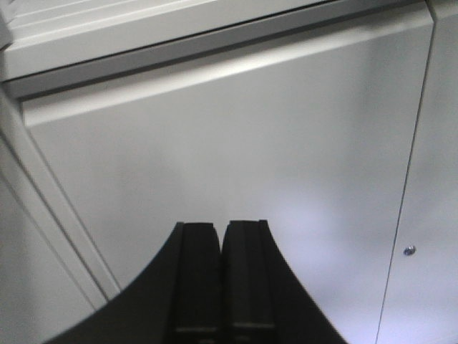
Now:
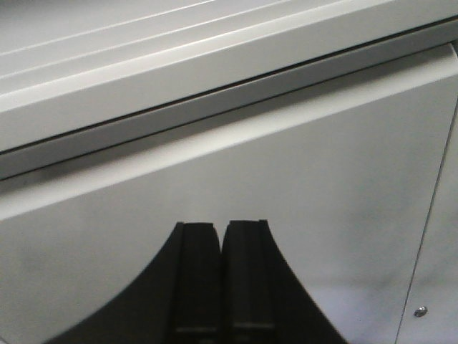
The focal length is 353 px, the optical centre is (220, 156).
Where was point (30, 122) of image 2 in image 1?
[110, 39]
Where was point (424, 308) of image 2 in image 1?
[413, 247]
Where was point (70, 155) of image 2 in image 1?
[134, 68]
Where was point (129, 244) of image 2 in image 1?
[169, 146]
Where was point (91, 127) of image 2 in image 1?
[150, 47]
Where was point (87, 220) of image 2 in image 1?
[141, 122]
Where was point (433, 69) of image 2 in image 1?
[410, 19]
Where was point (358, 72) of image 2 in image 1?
[350, 19]
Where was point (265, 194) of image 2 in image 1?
[273, 115]
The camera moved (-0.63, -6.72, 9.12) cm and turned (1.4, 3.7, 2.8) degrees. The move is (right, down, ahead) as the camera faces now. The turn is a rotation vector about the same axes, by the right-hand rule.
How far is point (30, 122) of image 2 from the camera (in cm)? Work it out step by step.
Match in image 1: (110, 39)
Lens distortion: small
With the camera's turn undone = (110, 39) rotated by (-1.4, -3.7, -2.8) degrees = (80, 52)
Disparity in y = 52 - 122 = -70 px
Pixels from centre = 52 - 156 = -104 px
Depth = (focal length * move down - pixels from centre * move ahead) / disparity = (353 * (-6.72) - (-104) * 9.12) / (-70) = (-2372.16 - (-948.48)) / (-70) = -1423.68 / (-70) = 20.3 cm
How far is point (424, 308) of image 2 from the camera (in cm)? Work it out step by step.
Match in image 1: (413, 247)
Lens distortion: small
With the camera's turn undone = (413, 247) rotated by (-1.4, -3.7, -2.8) degrees = (390, 244)
Disparity in y = 244 - 308 = -64 px
Pixels from centre = 244 - 156 = 88 px
Depth = (focal length * move down - pixels from centre * move ahead) / disparity = (353 * (-6.72) - 88 * 9.12) / (-64) = (-2372.16 - 802.56) / (-64) = -3174.72 / (-64) = 49.6 cm
